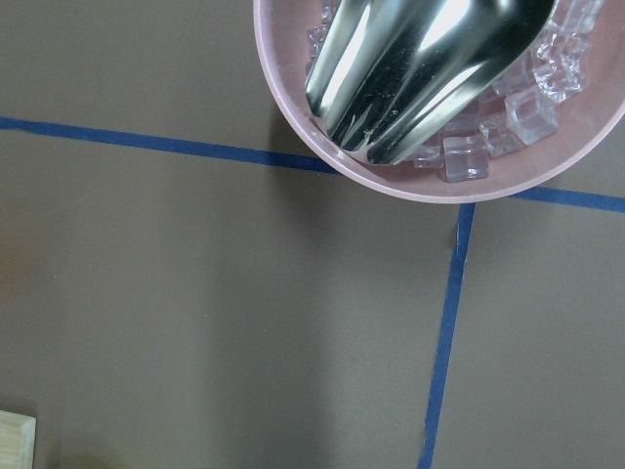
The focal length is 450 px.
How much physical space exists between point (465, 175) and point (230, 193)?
6.58 inches

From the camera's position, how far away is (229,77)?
0.333 metres

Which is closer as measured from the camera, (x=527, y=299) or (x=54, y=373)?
(x=527, y=299)

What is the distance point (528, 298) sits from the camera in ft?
1.057

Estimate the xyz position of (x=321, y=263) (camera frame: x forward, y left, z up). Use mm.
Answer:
(335, -6, -23)

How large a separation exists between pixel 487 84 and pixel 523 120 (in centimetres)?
4.6

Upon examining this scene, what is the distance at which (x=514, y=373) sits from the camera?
0.327m

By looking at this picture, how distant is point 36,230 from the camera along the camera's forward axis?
13.98 inches

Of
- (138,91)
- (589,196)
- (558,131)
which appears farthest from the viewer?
(138,91)

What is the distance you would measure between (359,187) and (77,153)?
0.716 feet

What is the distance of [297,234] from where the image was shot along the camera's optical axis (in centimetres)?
33.6

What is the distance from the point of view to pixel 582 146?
0.743 ft

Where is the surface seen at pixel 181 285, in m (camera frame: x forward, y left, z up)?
(0.347, 0.102, -0.041)

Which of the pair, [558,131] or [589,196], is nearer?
[558,131]

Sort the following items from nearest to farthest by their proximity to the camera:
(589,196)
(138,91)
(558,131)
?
(558,131), (589,196), (138,91)

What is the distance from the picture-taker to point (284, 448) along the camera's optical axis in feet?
1.139

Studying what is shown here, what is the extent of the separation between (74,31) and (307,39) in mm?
189

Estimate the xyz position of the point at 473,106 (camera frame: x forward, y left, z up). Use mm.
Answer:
(268, -94, 75)

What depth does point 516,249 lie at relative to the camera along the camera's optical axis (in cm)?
32.1

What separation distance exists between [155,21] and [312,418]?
12.64 inches

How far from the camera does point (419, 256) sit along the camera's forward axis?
1.074ft

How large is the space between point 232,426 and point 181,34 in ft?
0.983

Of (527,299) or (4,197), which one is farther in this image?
(4,197)
